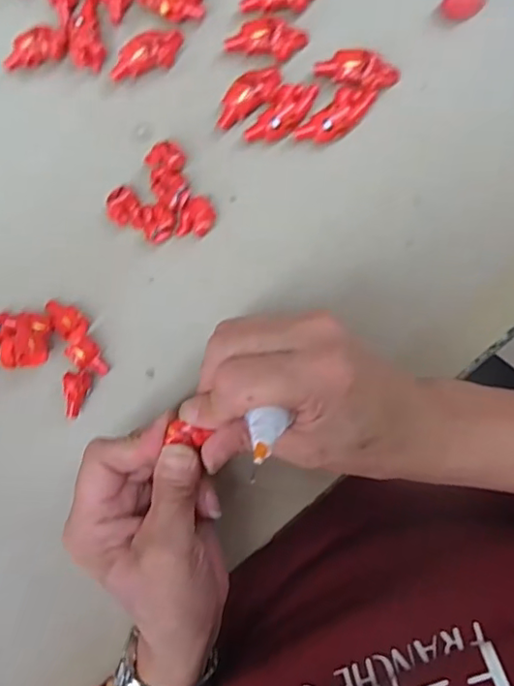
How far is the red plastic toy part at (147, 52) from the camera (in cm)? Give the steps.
Edge pixels: (116, 62), (183, 41)
True size ≈ 3.8 cm
Apparent size = sqrt((183 - 116)^2 + (62 - 41)^2) = 70 px
Focal length ≈ 570 px
Distance from the camera = focal length * true size / apparent size = 570 * 3.8 / 70 = 30.9 cm
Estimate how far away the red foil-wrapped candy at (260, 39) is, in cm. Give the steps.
Edge pixels: (223, 48), (308, 38)
True size ≈ 4.5 cm
Apparent size = sqrt((308 - 223)^2 + (48 - 38)^2) = 86 px
Distance from the camera = focal length * true size / apparent size = 570 * 4.5 / 86 = 29.8 cm
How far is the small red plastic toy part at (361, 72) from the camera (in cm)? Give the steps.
Edge pixels: (316, 64), (400, 74)
True size ≈ 4.4 cm
Apparent size = sqrt((400 - 316)^2 + (74 - 64)^2) = 85 px
Distance from the camera = focal length * true size / apparent size = 570 * 4.4 / 85 = 29.5 cm
